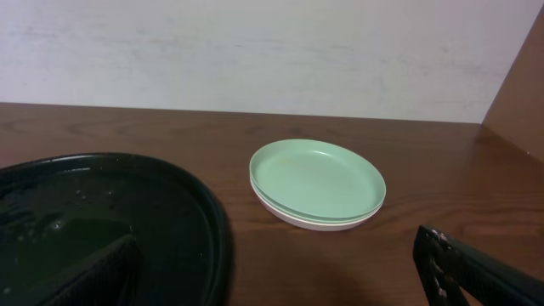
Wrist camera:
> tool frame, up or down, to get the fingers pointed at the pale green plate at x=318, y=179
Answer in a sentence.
For pointing at the pale green plate at x=318, y=179, the required vertical shift in the gripper's own frame is down.
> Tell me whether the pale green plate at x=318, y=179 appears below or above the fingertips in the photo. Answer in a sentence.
The pale green plate at x=318, y=179 appears above the fingertips in the photo.
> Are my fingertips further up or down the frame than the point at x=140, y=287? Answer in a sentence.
In the frame, the fingertips appear further up.
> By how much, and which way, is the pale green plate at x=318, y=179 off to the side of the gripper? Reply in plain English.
For the pale green plate at x=318, y=179: 69 mm to the right.
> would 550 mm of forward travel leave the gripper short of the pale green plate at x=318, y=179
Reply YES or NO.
NO
